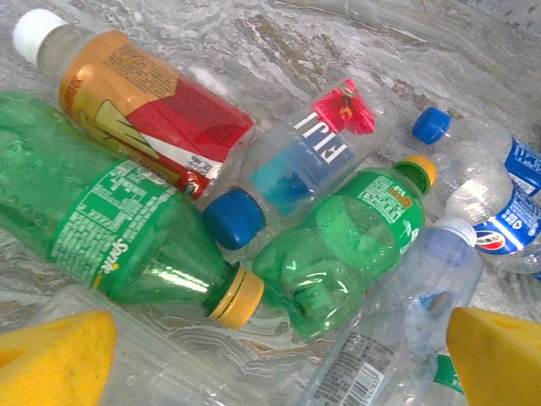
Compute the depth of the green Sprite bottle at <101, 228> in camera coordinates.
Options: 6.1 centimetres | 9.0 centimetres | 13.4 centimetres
13.4 centimetres
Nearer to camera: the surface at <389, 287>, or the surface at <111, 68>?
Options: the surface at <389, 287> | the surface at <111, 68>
the surface at <111, 68>
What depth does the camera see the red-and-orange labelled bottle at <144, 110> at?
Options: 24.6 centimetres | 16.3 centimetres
16.3 centimetres
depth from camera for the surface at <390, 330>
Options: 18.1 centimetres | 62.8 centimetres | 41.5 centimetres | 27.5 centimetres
18.1 centimetres
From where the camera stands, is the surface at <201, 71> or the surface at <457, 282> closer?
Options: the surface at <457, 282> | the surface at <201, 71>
the surface at <457, 282>
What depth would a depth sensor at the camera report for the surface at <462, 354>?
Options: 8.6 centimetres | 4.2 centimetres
8.6 centimetres
